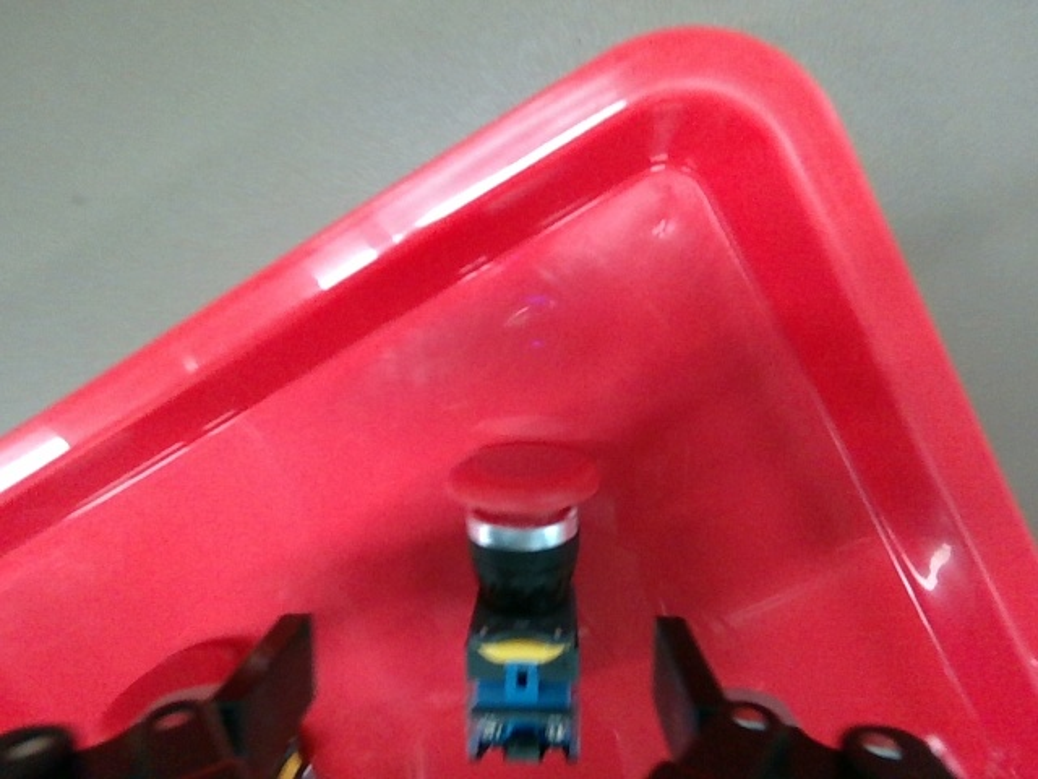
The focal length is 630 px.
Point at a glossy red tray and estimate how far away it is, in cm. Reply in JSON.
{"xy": [651, 275], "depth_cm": 16.9}
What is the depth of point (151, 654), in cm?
19.6
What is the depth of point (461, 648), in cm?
19.2
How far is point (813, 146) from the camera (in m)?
0.136
